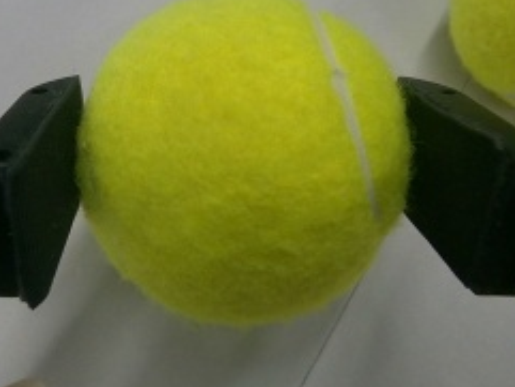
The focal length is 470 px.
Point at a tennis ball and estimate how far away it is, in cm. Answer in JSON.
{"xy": [242, 133], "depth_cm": 6.1}
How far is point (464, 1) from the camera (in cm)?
13.1
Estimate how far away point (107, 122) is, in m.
0.071
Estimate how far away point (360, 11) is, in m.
0.163
